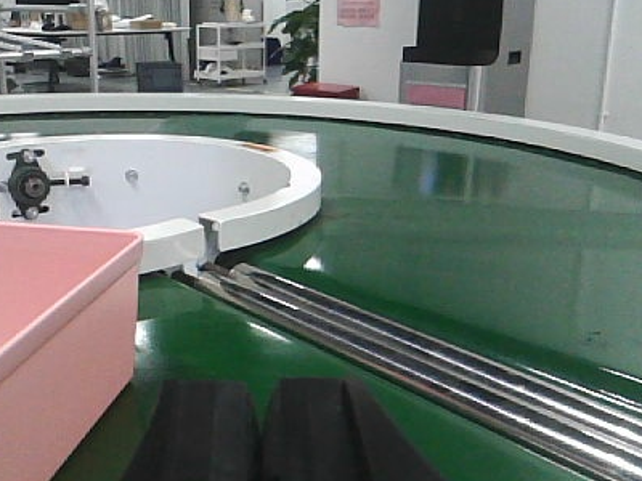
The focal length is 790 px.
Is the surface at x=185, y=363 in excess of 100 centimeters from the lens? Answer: no
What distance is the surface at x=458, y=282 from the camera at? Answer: Maybe 73.9 centimeters.
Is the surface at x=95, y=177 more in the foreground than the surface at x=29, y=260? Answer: no
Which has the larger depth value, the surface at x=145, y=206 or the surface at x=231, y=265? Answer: Looks like the surface at x=145, y=206.
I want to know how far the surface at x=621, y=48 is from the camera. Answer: 316.9 centimeters from the camera.
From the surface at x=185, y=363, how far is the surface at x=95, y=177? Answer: I'd say 67.1 centimeters.
